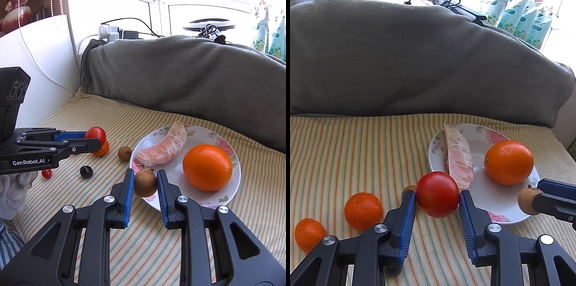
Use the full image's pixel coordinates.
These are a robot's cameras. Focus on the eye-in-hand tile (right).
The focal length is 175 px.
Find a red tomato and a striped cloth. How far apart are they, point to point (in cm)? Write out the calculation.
Red tomato: pixel (437, 193), depth ≈ 11.0 cm
Striped cloth: pixel (298, 160), depth ≈ 18.3 cm
Gap in the image plane ≈ 19.0 cm
Depth gap = 18.3 - 11.0 = 7.3 cm
Straight-line distance = √(gap in the image plane² + depth gap²) = √(19.0² + 7.3²) = 20.4 cm
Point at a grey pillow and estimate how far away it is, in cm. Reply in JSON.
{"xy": [383, 68], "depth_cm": 22.7}
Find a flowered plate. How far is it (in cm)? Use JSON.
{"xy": [500, 211], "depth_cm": 20.1}
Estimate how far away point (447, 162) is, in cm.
22.2
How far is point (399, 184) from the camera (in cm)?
21.1
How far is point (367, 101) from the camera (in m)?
0.263
